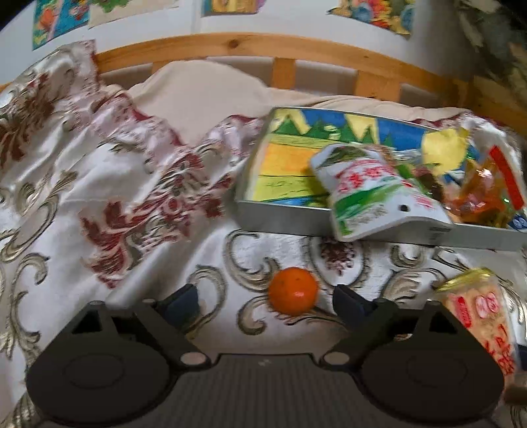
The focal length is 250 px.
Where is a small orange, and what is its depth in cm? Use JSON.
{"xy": [292, 290], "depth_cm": 15.0}
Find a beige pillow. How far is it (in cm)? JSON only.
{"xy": [204, 88], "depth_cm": 35.7}
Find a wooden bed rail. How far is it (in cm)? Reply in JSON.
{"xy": [237, 49], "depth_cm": 38.8}
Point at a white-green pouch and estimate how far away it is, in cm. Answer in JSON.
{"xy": [372, 194], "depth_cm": 15.9}
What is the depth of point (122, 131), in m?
0.262
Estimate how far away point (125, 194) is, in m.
0.222
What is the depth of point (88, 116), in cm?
25.6
